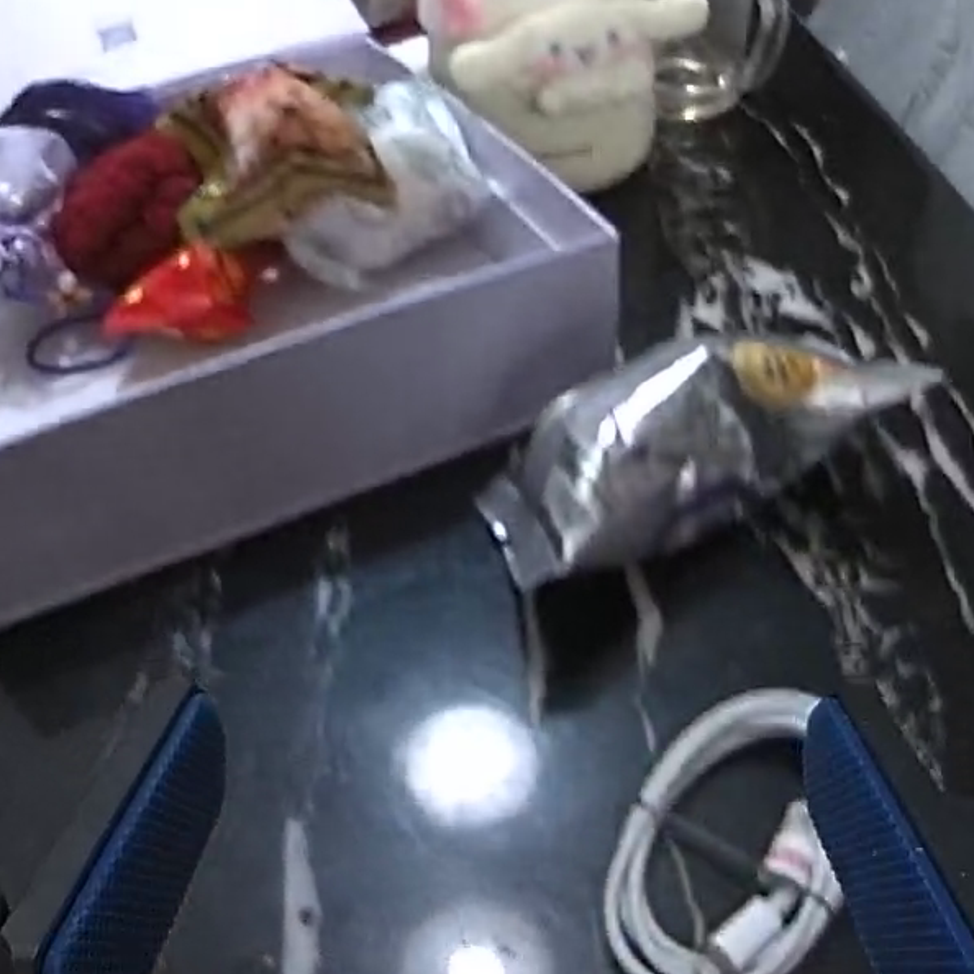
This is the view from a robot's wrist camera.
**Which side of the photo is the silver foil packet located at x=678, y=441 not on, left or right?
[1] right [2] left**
[2] left

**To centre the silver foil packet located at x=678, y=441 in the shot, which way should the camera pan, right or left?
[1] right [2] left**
[1] right

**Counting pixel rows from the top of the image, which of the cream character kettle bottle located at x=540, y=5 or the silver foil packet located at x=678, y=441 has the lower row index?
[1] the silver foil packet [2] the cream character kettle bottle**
[2] the cream character kettle bottle

